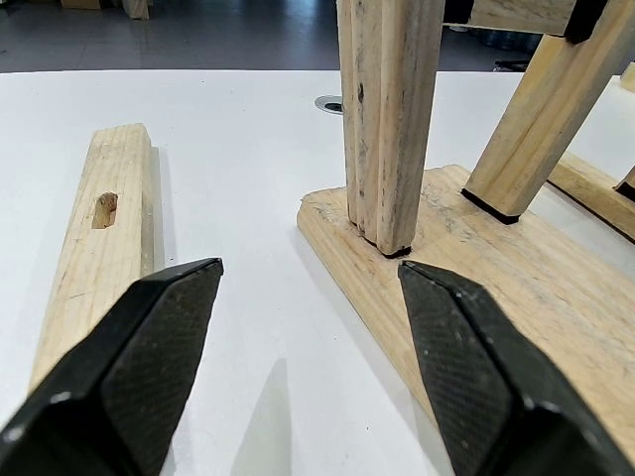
Of pixel (385, 384) and pixel (328, 214), the one farther from the camera is pixel (328, 214).
Pixel (288, 398) has a depth from the camera of 12.9 centimetres.
Weighing pixel (457, 192) against pixel (242, 455) for camera distance, the nearer is pixel (242, 455).
Between pixel (218, 413) and pixel (574, 77), the one closer to the camera is pixel (218, 413).
The vector from pixel (385, 384) to pixel (242, 455) has a length of 6.6 centimetres.
